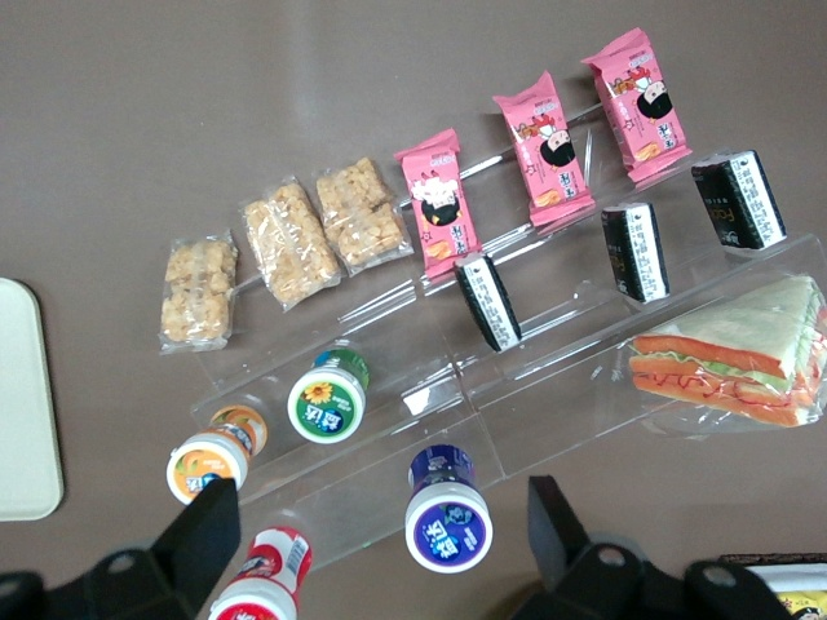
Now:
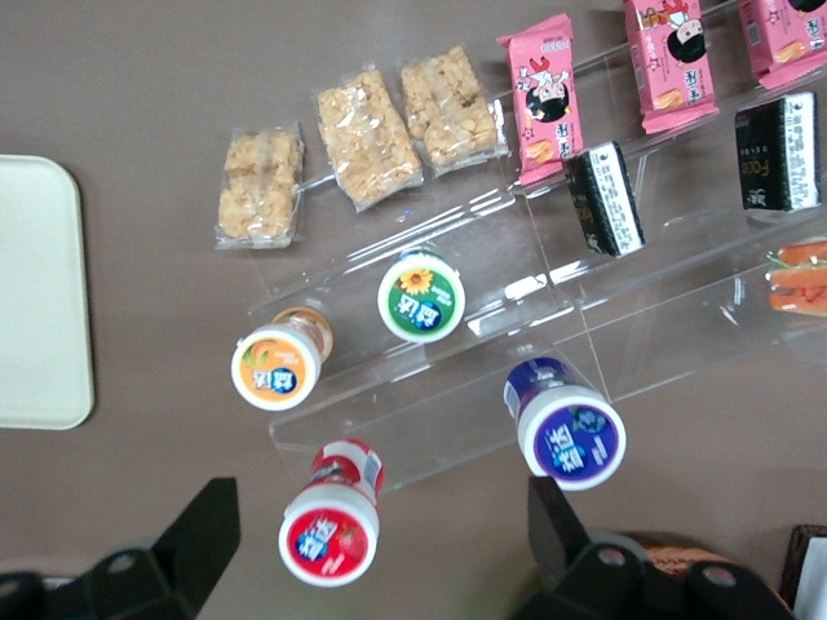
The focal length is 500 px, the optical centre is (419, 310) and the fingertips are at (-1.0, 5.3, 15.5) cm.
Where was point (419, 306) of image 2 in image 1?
[323, 413]
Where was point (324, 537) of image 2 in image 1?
out of view
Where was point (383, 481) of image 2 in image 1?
[310, 561]
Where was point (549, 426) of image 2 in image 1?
[425, 522]
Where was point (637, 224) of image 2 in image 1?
[513, 322]
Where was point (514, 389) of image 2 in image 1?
[413, 477]
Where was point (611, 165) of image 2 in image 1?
[484, 276]
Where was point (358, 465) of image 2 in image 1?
[283, 554]
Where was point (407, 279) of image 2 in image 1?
[311, 392]
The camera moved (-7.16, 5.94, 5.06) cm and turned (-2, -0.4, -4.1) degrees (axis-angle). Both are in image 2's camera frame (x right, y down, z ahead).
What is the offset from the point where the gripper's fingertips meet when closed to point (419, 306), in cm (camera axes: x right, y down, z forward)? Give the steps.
Same point in image 1: (323, 413)
Lens distortion: small
Without the rotation = (323, 413) rotated by (2, 0.4, 4.1) degrees = (321, 388)
Disparity in x = 321 - 419 = -98 px
Pixels from centre = 321 - 419 = -98 px
Depth = (focal length · move right - pixels from centre · move ahead) / disparity = (500 · (-7.16) - (-98) · 5.06) / (-98) = (-3580 - (-495.88)) / (-98) = -3084.12 / (-98) = 31.5 cm
Right of the camera = (x - centre x) · depth / focal length = (419 - 419) · 31.5 / 500 = 0.0 cm
Down from the camera = (y - centre y) · depth / focal length = (306 - 310) · 31.5 / 500 = -0.3 cm
Offset = (right, down, depth) - fingertips = (0.0, -0.3, 31.5) - (-1.0, 5.3, 15.5) = (1.0, -5.6, 16.0) cm
Would closing now pinch that exact spot? no
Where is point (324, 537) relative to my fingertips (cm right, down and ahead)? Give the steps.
Same point in image 1: out of view, so can't triangulate
Depth by eye ≈ 27.4 cm
Right of the camera ≈ -5.2 cm
Down from the camera ≈ 12.6 cm
Offset = (right, down, depth) - fingertips = (-5.2, 12.6, 27.4) - (-1.0, 5.3, 15.5) = (-4.2, 7.3, 11.9) cm
Would closing now pinch that exact spot? no
